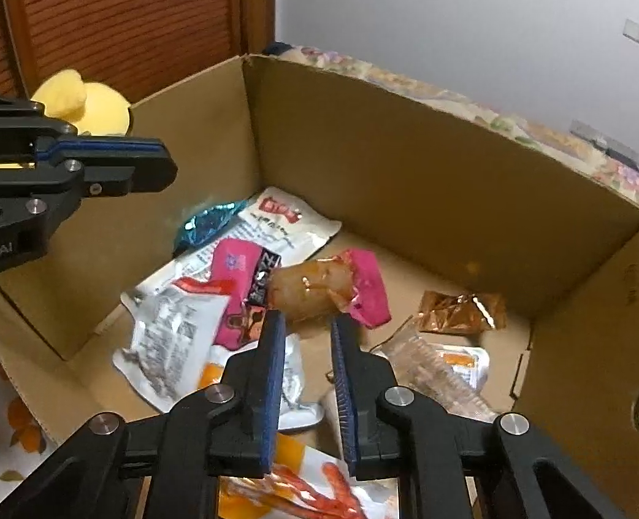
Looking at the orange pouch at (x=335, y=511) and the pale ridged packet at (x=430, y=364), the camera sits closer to the orange pouch.
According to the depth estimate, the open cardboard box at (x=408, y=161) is 236 mm from the camera.
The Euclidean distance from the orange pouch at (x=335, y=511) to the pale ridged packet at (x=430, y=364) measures 93 mm.
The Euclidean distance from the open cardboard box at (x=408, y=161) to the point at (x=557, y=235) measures 110 mm.
